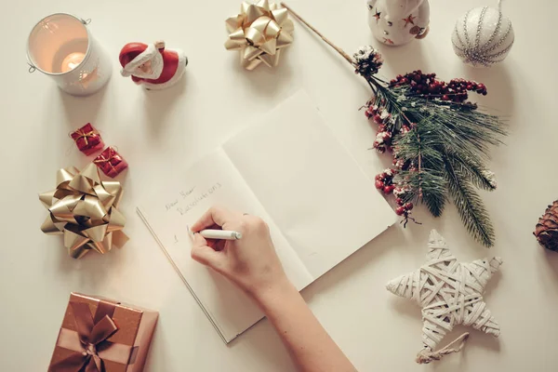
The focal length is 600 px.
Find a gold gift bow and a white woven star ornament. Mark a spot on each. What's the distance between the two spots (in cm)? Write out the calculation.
Gold gift bow: pixel (85, 211), depth ~ 73.8 cm
White woven star ornament: pixel (447, 297), depth ~ 73.8 cm
Gap across the image ~ 45.6 cm
Depth gap = 73.8 - 73.8 = 0.0 cm
Straight-line distance = sqrt(gap across the image**2 + depth gap**2) = sqrt(45.6**2 + 0.0**2) = 45.6 cm
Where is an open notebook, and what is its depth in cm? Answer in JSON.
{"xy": [275, 193], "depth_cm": 78.5}
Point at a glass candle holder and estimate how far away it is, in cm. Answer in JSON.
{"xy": [68, 54], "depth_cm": 78.4}
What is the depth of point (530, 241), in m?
0.777
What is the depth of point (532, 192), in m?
0.784
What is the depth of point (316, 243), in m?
0.775
